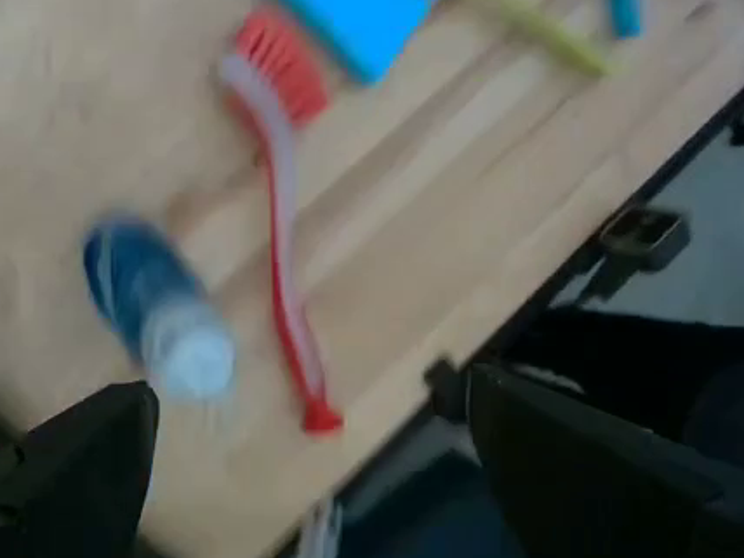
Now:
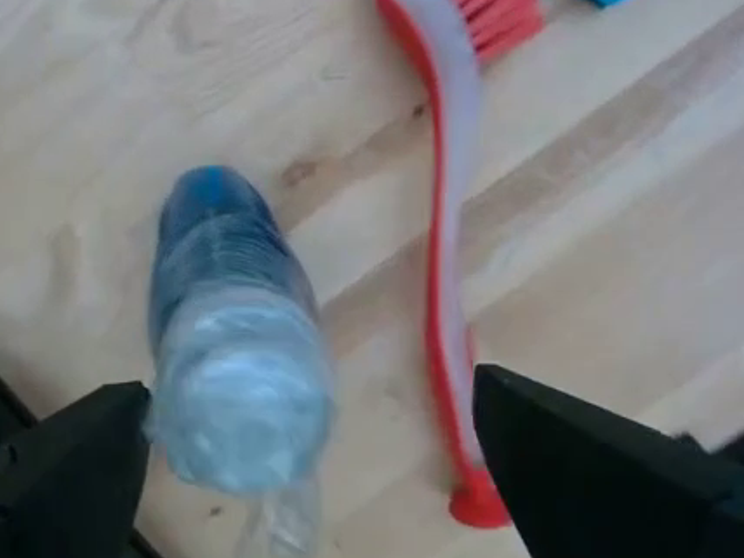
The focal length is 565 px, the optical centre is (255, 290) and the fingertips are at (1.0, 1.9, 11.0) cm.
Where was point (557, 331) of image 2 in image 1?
[358, 300]
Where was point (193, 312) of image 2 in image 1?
[159, 317]
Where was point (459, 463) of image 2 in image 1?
[306, 396]
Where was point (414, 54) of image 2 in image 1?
[251, 122]
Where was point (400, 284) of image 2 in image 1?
[255, 277]
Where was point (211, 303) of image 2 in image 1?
[168, 310]
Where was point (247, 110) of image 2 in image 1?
[138, 166]
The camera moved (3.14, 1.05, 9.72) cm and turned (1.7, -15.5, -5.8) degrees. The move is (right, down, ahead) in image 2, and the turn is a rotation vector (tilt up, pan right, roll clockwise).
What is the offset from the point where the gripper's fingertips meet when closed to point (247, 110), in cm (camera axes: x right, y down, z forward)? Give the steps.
Match in image 1: (138, 166)
Lens distortion: small
With the camera's turn undone = (138, 166) rotated by (-1.7, 15.5, 5.8) degrees = (304, 182)
Parallax in y = 182 - 110 = 72 px
Pixels from centre = 182 - 290 = -108 px
Depth = (focal length × move down - pixels from centre × move ahead) / parallax = (565 × 1.05 - (-108) × 9.72) / 72 = (593.25 - (-1049.76)) / 72 = 1643.01 / 72 = 22.8 cm
Right of the camera = (x - centre x) × depth / focal length = (247 - 255) × 22.8 / 565 = -0.3 cm
Down from the camera = (y - centre y) × depth / focal length = (110 - 290) × 22.8 / 565 = -7.3 cm
Offset = (right, down, depth) - fingertips = (-0.3, -7.3, 22.8) - (1.0, 1.9, 11.0) = (-1.3, -9.2, 11.8) cm
Between the fingers? no
